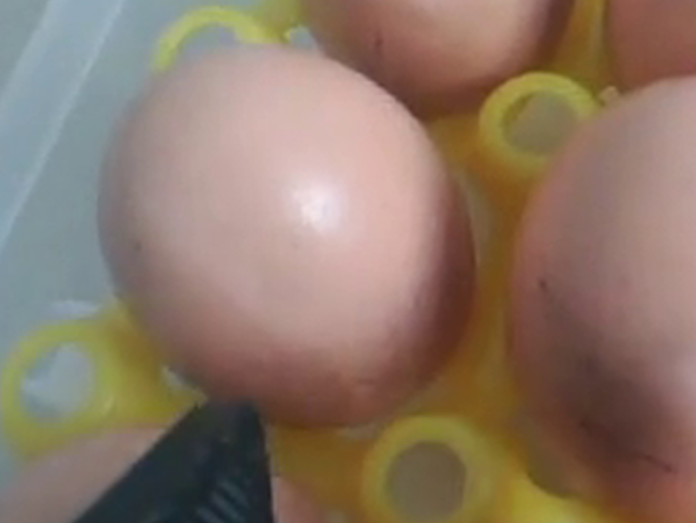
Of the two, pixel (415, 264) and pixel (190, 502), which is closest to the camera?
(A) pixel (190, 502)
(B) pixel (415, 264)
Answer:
(A)
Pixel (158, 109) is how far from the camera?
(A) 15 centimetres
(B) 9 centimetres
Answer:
(A)
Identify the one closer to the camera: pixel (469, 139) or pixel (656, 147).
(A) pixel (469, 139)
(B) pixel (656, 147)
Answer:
(B)
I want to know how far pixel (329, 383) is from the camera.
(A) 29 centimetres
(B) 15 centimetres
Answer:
(B)
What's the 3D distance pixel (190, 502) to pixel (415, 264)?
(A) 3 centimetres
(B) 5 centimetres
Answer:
(B)
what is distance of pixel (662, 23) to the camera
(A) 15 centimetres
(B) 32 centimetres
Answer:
(A)
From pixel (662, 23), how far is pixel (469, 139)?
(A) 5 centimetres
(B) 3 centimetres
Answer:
(B)
